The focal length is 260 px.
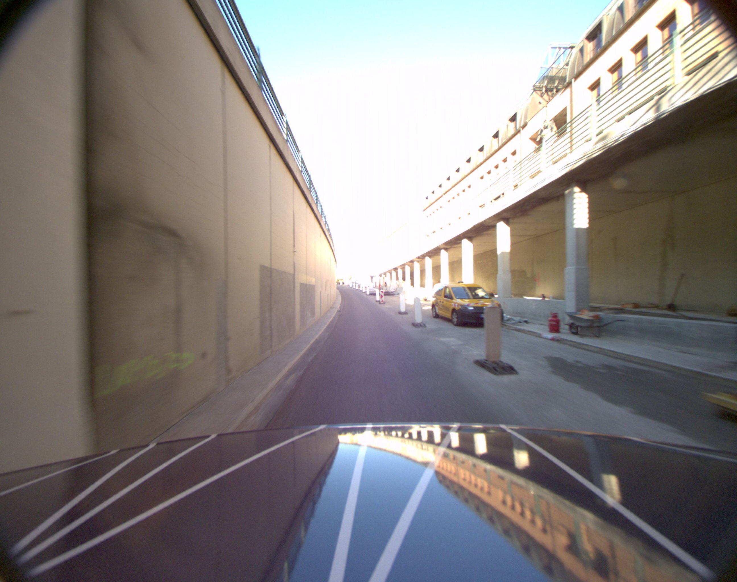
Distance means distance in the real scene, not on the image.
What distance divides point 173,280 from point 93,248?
2.92 feet

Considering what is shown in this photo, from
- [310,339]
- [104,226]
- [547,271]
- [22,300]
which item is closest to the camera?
[22,300]

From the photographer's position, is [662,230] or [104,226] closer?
[104,226]

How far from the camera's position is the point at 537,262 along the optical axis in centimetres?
1668

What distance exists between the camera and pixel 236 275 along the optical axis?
436 cm

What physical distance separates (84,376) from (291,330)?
5.72 meters

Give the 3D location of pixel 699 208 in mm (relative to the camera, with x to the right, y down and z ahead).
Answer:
(11158, -2885, 8775)

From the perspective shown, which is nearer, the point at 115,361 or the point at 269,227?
the point at 115,361

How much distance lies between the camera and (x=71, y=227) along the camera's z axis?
74.7 inches

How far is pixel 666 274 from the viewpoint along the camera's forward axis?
9.75 metres

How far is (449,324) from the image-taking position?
11441mm

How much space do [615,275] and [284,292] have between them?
14.2m

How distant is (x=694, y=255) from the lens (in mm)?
8905

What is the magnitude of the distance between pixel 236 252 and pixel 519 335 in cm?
874

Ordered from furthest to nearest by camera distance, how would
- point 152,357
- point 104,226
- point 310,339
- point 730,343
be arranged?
point 310,339
point 730,343
point 152,357
point 104,226

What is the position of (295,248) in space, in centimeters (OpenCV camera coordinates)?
(-235, -143, 817)

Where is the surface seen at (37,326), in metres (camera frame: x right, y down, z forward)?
(-2.20, 0.22, 1.71)

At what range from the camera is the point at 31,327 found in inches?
66.3

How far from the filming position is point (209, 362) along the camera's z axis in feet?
11.9

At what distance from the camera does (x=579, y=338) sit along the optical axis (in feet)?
24.3

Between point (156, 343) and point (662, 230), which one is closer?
point (156, 343)

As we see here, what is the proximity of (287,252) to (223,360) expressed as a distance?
407cm

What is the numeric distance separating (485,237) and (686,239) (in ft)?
28.3
